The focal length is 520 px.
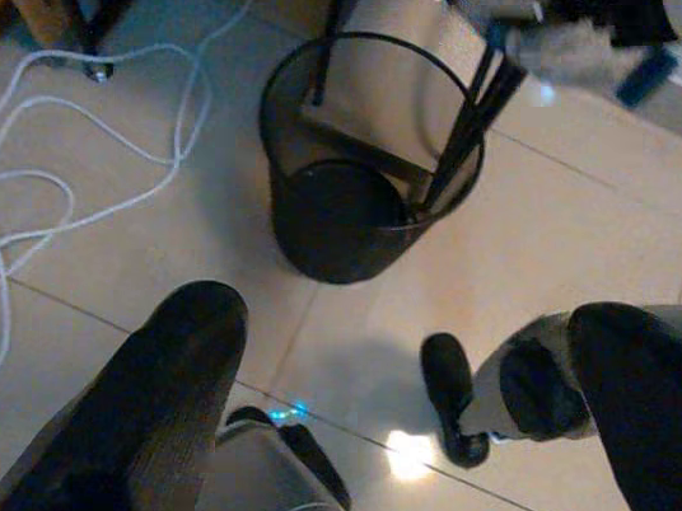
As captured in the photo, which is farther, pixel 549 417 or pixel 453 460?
pixel 453 460

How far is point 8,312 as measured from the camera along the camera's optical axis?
69.3 cm

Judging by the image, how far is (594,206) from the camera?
2.911 ft

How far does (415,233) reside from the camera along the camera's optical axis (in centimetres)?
58.6

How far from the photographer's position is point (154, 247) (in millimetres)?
744

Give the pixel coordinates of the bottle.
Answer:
(549,29)

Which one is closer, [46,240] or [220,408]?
[220,408]

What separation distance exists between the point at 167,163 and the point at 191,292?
0.745m

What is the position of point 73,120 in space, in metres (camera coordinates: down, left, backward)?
(-0.199, 0.393, -0.782)

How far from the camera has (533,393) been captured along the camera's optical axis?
38.6 cm

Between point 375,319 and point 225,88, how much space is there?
43.5 cm

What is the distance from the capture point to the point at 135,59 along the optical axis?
2.710ft

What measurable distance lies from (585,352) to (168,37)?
89.4 centimetres

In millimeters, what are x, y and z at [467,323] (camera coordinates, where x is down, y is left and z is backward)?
(103, -193, -779)

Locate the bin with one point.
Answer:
(334, 220)

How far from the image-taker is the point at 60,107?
2.577 feet

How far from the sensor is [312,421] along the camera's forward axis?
2.291 ft

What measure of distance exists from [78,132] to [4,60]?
158mm

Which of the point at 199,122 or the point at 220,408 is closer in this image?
the point at 220,408
